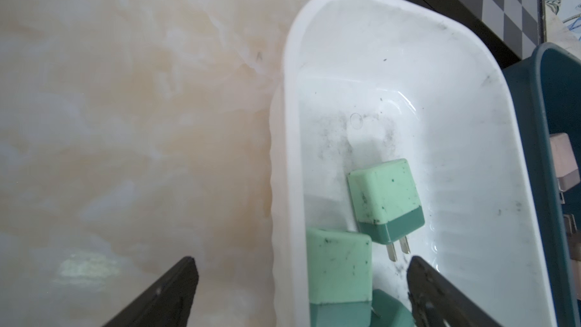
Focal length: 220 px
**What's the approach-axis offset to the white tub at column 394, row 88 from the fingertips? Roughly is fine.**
Around 12 cm forward.

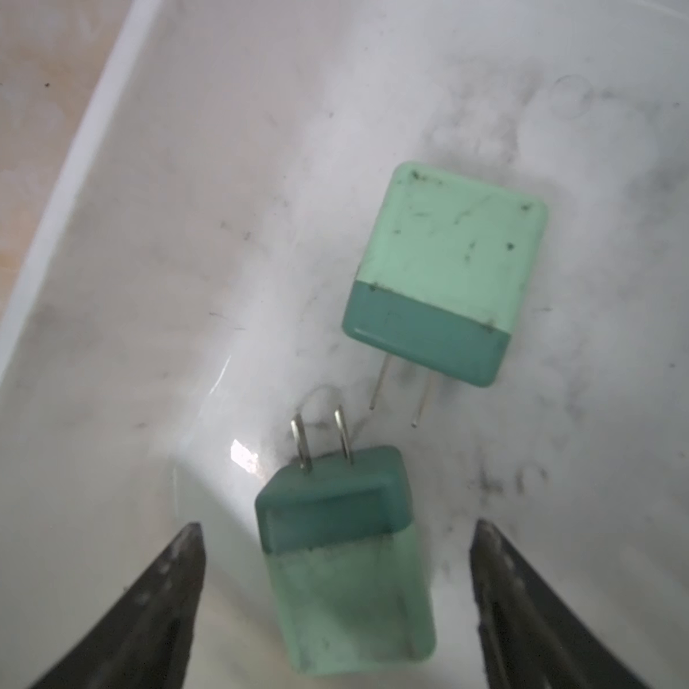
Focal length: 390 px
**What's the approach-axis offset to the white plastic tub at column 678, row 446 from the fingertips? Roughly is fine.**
Around 2 cm forward.

